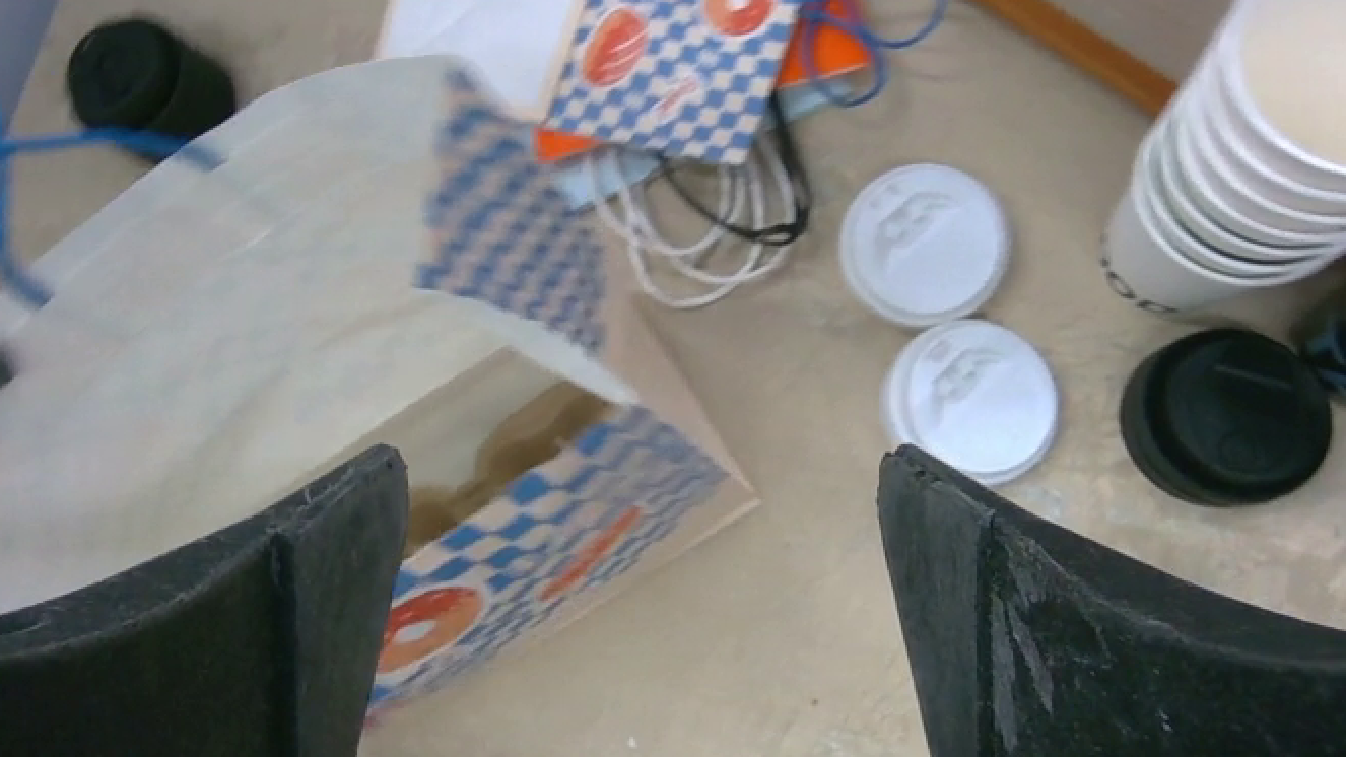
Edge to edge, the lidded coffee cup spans 68 mm.
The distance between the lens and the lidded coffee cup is 558 mm.
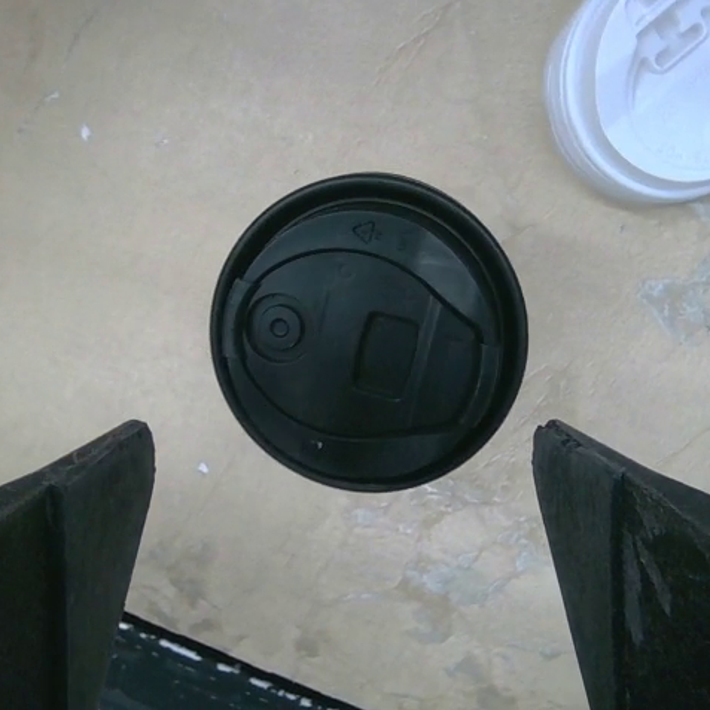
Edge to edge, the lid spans 84 mm.
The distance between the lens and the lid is 166 mm.
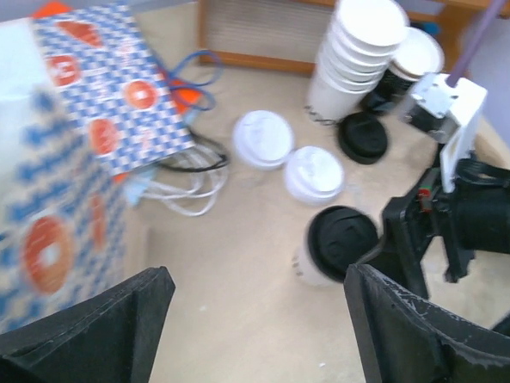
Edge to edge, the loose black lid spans 79 mm.
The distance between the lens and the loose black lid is 582 mm.
